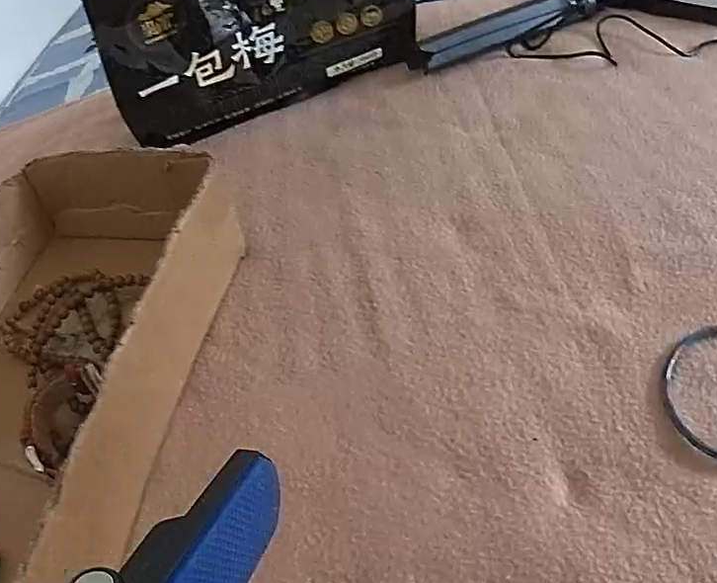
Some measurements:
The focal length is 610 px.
Query: Point to a black snack bag, then give the depth in centimetres.
Result: 256,20, 41 centimetres
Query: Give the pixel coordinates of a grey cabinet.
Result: Not in view.
Query: Tell me the distance from the camera to the cardboard box located at 192,282. (Unit: centimetres) No need to be exact. Leave out the unit.
Result: 28
